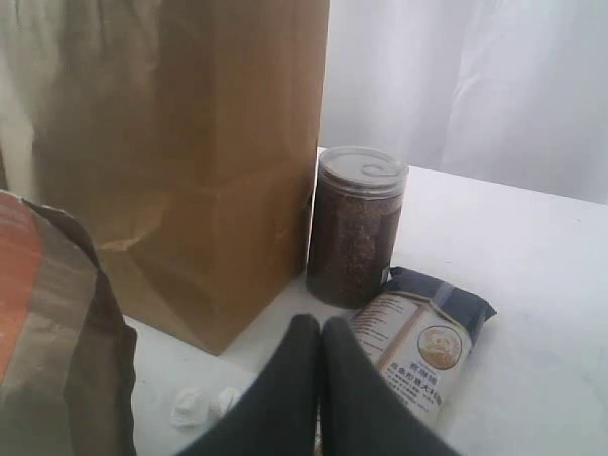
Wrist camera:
Counting only the direction the gripper points, the noodle packet at (423, 339) is ahead of the jaw tips by 20.4 centimetres.
Measured against the claw, the noodle packet at (423, 339) lies right.
